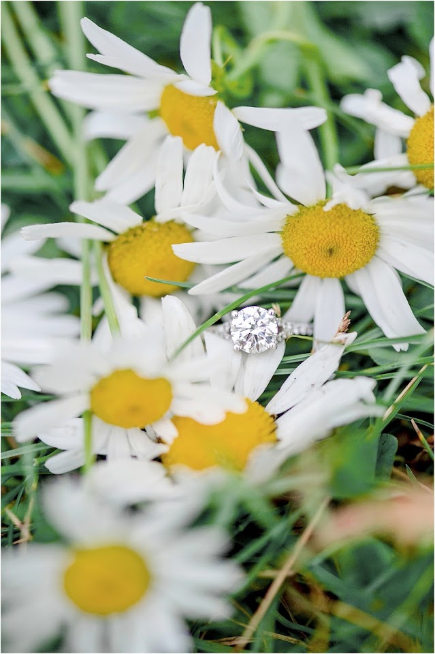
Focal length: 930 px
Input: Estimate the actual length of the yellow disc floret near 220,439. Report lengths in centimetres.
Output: 1.7 centimeters
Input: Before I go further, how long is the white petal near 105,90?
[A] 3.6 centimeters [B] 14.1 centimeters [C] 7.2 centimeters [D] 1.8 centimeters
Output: D
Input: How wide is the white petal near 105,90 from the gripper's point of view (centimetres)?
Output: 0.6 centimeters
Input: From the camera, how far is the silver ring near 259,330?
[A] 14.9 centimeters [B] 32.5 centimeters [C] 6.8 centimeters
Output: A
